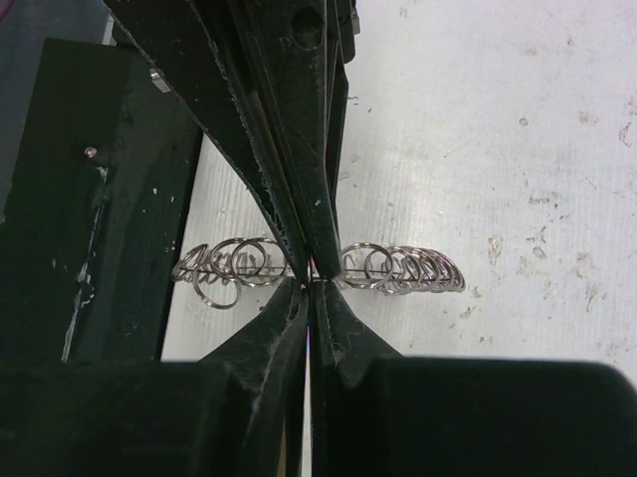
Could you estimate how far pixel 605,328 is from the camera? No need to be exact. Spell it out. twelve inches
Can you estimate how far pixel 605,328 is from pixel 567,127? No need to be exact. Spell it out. six inches
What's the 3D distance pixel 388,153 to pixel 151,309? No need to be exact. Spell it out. eight inches
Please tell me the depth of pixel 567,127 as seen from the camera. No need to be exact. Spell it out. thirteen inches
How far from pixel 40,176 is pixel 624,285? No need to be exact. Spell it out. seventeen inches
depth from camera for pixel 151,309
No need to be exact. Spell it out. twelve inches
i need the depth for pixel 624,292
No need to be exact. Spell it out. twelve inches
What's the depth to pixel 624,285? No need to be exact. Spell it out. twelve inches
